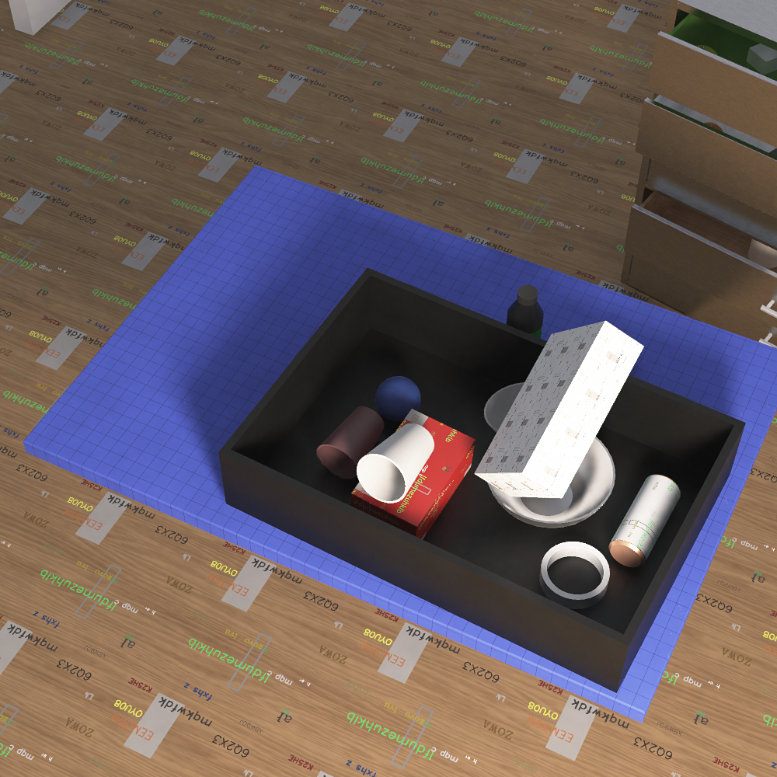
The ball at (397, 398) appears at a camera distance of 2.10 meters.
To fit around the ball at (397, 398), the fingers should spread 0.06 meters.
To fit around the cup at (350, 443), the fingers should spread 0.06 meters.
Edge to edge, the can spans 0.05 meters.
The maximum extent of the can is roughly 0.14 meters.
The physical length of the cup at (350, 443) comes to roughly 0.11 meters.
